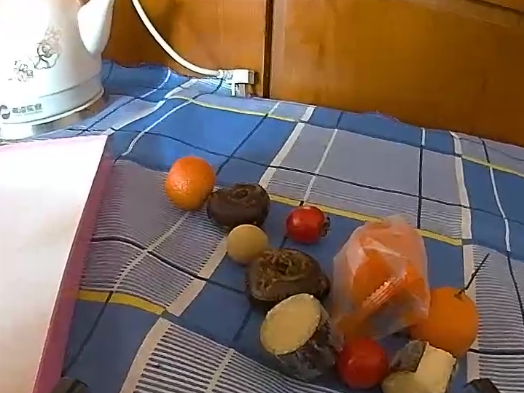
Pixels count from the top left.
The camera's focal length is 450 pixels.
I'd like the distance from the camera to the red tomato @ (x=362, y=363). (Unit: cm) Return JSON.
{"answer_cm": 21.5}

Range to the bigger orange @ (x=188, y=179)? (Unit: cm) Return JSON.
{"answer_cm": 32.0}

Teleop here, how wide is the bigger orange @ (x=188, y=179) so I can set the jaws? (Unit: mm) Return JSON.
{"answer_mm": 36}

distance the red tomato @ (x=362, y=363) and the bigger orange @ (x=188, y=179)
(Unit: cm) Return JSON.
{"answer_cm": 18.4}

